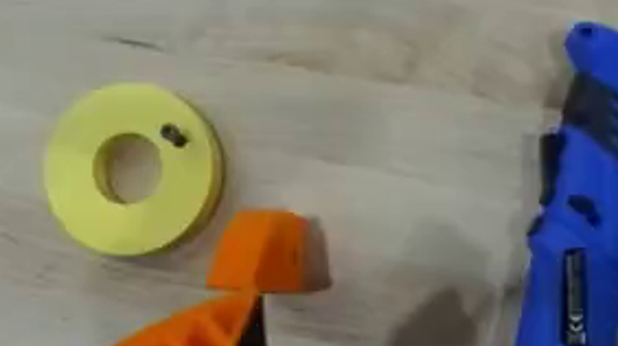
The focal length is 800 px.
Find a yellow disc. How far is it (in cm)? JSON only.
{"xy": [121, 228], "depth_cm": 40.6}
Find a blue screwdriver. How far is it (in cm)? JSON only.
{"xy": [599, 154], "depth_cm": 36.5}
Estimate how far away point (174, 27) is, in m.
0.427
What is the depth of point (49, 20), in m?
0.433
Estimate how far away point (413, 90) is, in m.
0.413
